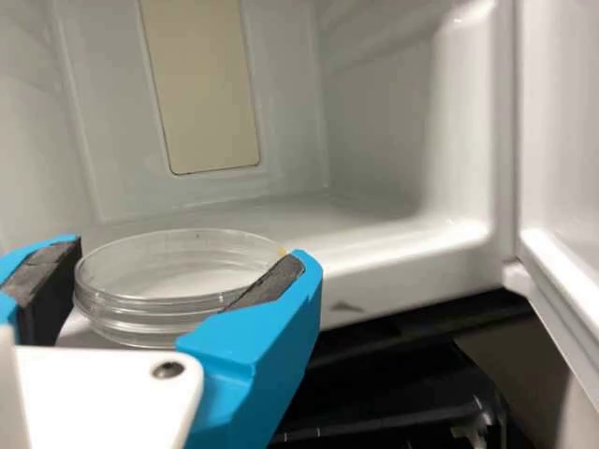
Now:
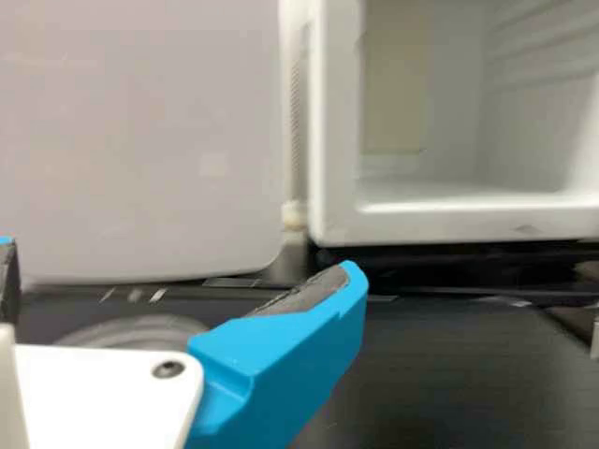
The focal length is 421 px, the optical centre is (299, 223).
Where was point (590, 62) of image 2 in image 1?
[434, 10]
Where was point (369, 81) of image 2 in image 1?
[164, 74]
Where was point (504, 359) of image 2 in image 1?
out of view
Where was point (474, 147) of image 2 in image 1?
[327, 148]
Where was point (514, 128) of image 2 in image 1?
[363, 121]
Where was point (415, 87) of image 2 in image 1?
[232, 75]
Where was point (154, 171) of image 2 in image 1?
out of view
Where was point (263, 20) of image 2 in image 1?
out of view
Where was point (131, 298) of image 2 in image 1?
out of view
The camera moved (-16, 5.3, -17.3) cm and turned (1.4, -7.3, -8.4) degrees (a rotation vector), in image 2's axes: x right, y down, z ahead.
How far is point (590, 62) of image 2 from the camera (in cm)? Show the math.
Match in image 1: (434, 10)
Lens distortion: small
Without the rotation = (434, 10) rotated by (-1.4, 7.3, 8.4) degrees = (525, 38)
Parallax in x = 525 − 590 = -65 px
Pixels from centre = 525 − 299 = 226 px
Depth = (focal length × move right − pixels from centre × move ahead) / parallax = (421 × (-16) − 226 × (-17.3)) / (-65) = (-6736 − (-3909.8)) / (-65) = -2826.2 / (-65) = 43.5 cm
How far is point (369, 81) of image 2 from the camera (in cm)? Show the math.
Match in image 1: (164, 74)
Lens distortion: small
Without the rotation = (164, 74) rotated by (-1.4, 7.3, 8.4) degrees = (243, 76)
Parallax in x = 243 − 369 = -126 px
Pixels from centre = 243 − 299 = -56 px
Depth = (focal length × move right − pixels from centre × move ahead) / parallax = (421 × (-16) − (-56) × (-17.3)) / (-126) = (-6736 − 968.8) / (-126) = -7704.8 / (-126) = 61.1 cm
